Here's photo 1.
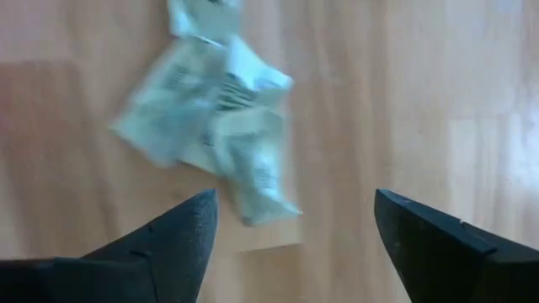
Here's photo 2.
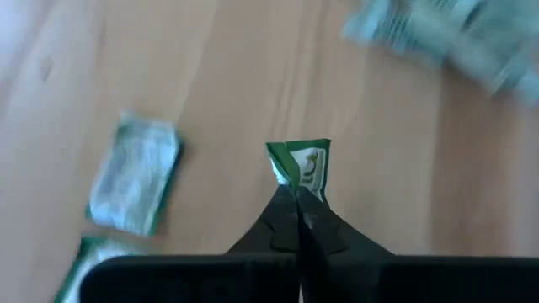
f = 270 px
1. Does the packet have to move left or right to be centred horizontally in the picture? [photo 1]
right
